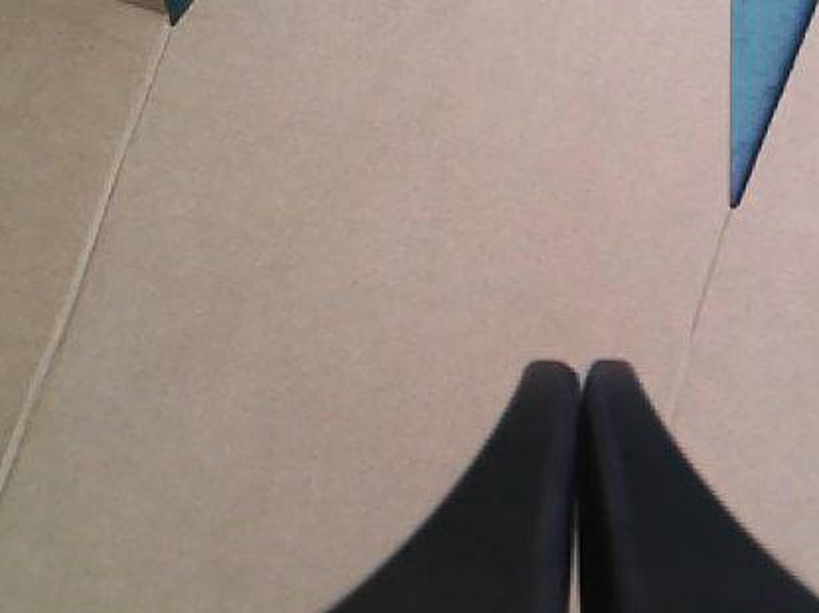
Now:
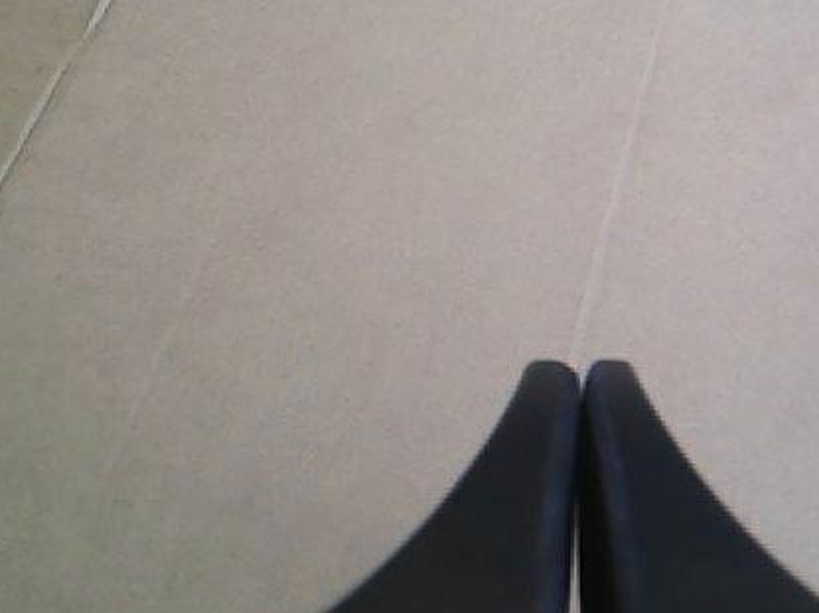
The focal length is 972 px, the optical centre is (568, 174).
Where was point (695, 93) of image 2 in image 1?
hidden
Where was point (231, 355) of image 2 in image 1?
out of view
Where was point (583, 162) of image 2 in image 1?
out of view
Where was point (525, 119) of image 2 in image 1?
out of view
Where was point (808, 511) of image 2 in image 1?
out of view
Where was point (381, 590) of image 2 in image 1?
on the gripper
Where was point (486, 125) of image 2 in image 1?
out of view
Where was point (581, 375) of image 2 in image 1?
on the gripper
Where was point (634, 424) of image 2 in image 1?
on the gripper
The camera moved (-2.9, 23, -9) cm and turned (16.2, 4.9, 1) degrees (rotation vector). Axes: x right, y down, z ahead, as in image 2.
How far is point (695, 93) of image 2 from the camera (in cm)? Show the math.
In image 1: hidden, so can't triangulate
Estimated depth ≈ 34.6 cm
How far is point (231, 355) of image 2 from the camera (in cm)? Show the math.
In image 1: out of view, so can't triangulate
Estimated depth ≈ 29.4 cm
